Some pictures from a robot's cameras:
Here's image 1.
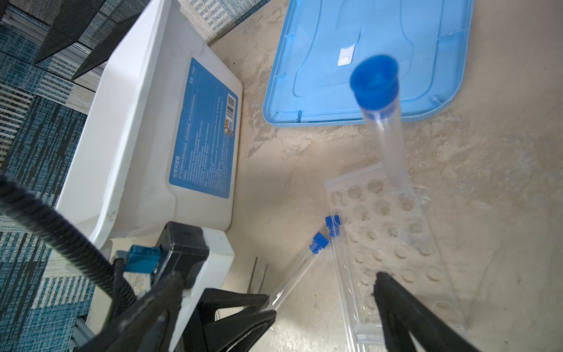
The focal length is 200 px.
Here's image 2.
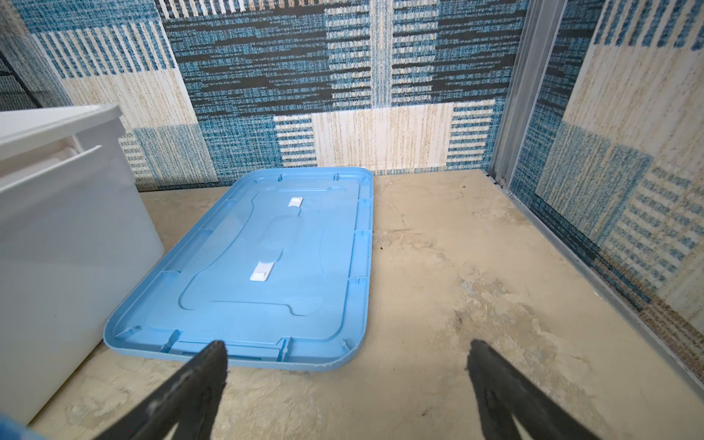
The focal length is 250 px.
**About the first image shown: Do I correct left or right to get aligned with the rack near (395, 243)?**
Right.

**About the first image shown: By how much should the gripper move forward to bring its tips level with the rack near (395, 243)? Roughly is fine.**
Roughly 8cm.

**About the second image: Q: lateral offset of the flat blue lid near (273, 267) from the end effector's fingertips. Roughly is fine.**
Left: 8cm.

